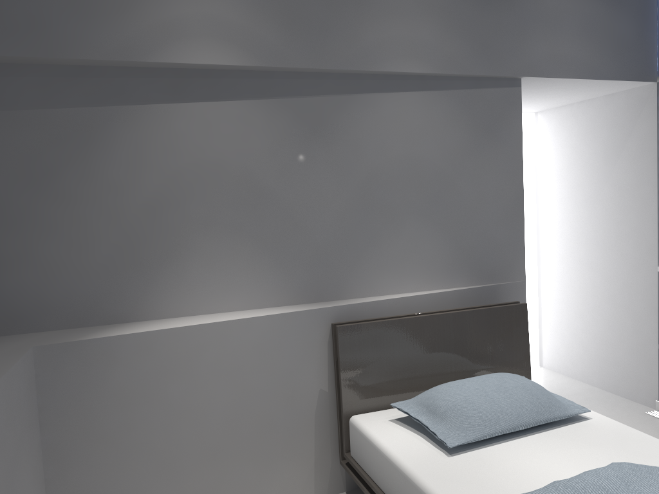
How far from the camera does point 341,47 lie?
2.67 meters

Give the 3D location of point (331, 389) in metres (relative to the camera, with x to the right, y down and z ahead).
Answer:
(0.01, 0.67, 2.67)

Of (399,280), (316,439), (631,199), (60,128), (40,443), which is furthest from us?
(631,199)

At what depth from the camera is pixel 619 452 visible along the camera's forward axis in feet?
6.80

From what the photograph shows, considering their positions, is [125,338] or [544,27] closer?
[125,338]

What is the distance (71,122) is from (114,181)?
0.29 meters

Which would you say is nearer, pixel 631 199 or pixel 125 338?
pixel 125 338

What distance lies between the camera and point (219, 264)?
260 cm

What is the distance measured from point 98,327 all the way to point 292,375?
86cm

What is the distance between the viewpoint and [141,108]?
2.46m

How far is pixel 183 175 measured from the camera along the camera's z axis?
2.53 metres

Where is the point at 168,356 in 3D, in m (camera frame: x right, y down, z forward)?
(-0.66, 0.45, 2.34)

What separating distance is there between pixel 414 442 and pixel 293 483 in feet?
2.26

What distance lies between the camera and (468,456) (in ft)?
6.89

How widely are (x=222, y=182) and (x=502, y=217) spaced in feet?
4.94

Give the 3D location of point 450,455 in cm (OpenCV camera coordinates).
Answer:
(45, 77, 211)

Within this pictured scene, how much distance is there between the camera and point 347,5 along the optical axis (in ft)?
8.75

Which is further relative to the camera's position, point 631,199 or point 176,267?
point 631,199

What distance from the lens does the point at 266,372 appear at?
2.52m

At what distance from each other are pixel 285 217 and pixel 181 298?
60 cm

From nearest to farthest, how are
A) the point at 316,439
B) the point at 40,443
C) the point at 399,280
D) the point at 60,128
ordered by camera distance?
the point at 40,443
the point at 60,128
the point at 316,439
the point at 399,280

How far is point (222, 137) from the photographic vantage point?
8.46 feet

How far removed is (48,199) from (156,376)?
858 mm
